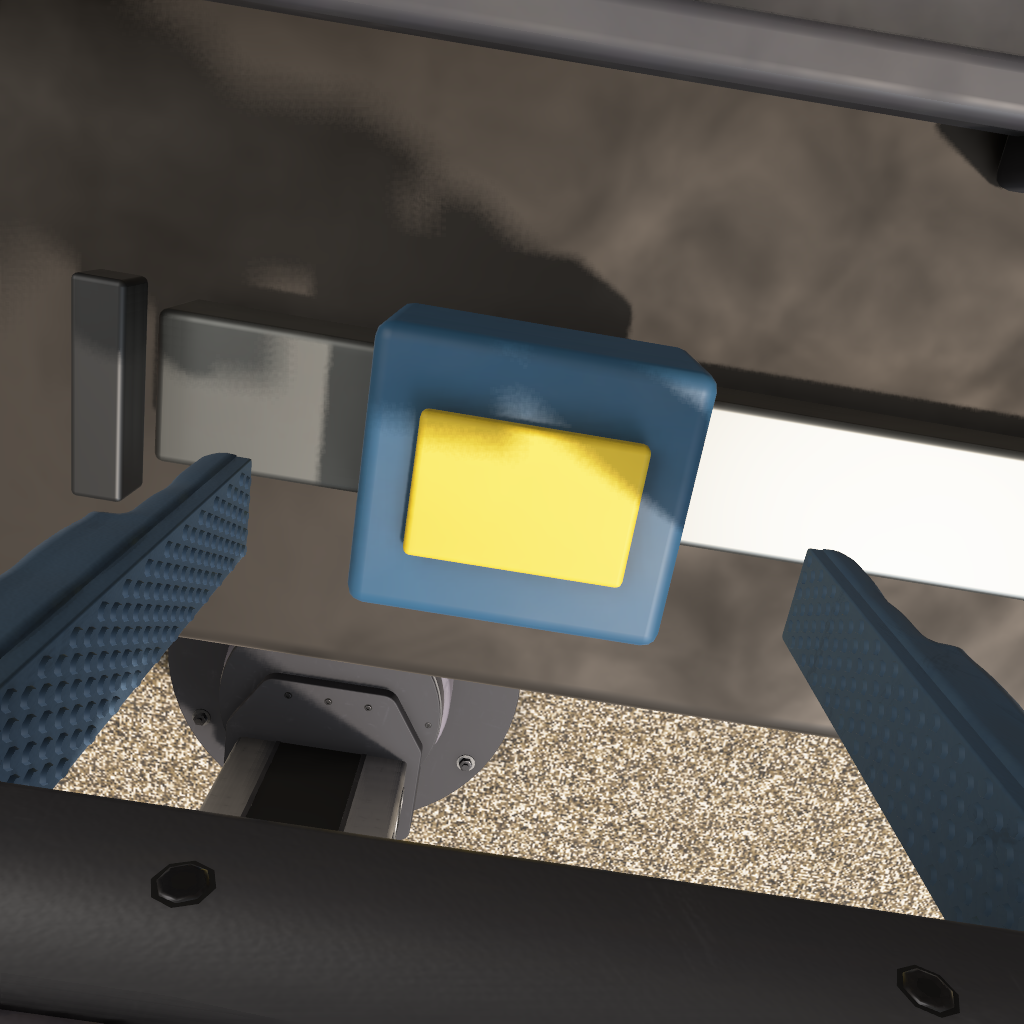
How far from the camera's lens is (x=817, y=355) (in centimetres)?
30.4

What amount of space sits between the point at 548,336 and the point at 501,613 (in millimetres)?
78

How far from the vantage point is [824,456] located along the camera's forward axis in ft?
0.929

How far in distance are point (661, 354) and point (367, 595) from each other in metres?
0.106

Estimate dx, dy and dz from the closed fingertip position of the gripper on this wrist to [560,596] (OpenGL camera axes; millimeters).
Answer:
(11, -15, -38)

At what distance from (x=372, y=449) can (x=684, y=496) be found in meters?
0.084

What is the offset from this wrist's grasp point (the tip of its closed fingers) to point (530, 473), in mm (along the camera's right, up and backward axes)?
(2, 19, -21)

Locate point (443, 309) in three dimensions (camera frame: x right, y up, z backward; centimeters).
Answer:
(-2.0, 6.0, -26.1)

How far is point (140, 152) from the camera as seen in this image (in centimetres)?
28.7

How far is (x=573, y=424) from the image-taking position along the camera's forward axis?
0.230m

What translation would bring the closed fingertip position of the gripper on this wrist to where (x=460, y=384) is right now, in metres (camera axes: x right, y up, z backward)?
(-0.016, 0.042, -0.019)

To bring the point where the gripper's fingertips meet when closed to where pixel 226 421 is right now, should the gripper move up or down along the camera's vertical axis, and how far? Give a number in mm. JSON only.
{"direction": "up", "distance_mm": 38}

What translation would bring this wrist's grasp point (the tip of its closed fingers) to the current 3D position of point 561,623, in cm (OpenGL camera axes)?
(1.1, -2.2, -4.1)

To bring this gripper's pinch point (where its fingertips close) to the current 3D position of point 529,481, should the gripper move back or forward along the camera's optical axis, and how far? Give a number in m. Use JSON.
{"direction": "forward", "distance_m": 0.021}

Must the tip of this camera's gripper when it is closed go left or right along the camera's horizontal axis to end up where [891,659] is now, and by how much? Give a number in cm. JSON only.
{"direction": "right", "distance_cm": 6.5}

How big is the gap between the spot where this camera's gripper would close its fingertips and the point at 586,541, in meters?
0.031

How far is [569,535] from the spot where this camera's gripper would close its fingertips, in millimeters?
29

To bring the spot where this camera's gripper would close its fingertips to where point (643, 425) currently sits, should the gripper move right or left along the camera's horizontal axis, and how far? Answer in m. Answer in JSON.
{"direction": "right", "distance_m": 0.031}

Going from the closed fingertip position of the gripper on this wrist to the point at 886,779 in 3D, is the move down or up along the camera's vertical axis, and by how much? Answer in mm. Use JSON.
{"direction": "down", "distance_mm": 37}

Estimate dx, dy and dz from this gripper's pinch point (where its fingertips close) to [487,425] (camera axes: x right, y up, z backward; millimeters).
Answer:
(-9, 31, -17)
